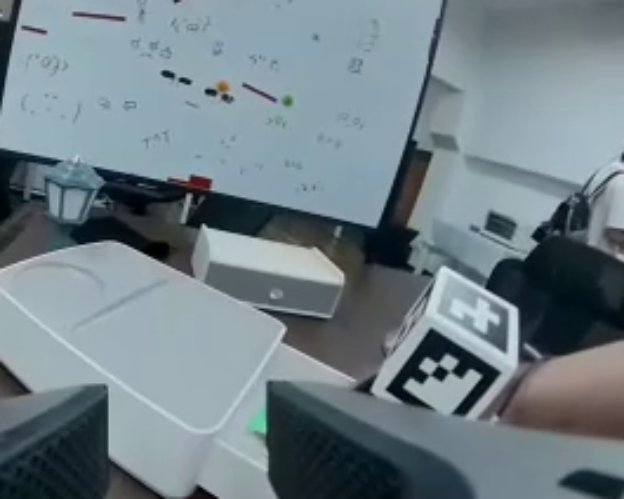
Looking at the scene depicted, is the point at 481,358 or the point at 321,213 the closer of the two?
the point at 481,358

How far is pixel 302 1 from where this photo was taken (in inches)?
32.93

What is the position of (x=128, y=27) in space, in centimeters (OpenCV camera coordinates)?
(-39.9, -52.9, 65.2)

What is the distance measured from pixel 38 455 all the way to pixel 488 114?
14.265 ft

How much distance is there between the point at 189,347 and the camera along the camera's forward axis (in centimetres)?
30.4

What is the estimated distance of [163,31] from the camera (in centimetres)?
69.8

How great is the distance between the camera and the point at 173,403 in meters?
0.237

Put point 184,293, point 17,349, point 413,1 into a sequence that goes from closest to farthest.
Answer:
point 17,349, point 184,293, point 413,1

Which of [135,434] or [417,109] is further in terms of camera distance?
[417,109]

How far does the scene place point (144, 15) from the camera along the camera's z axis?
660 mm

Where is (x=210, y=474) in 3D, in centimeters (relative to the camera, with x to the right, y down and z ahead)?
(-6.5, 17.3, 24.4)

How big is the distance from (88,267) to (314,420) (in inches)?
13.54

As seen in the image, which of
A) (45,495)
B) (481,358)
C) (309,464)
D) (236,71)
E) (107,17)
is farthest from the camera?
(236,71)

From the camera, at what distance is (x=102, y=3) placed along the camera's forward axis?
59.9 centimetres

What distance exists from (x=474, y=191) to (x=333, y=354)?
12.317ft

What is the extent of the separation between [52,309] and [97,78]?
2.204ft

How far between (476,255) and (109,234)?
3428mm

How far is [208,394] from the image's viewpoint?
262mm

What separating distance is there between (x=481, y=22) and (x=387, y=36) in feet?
11.953

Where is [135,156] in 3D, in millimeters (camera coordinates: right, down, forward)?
(-429, -232, 782)

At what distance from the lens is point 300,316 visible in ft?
2.091

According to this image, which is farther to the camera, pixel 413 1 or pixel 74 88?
pixel 413 1

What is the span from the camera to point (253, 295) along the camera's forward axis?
588mm
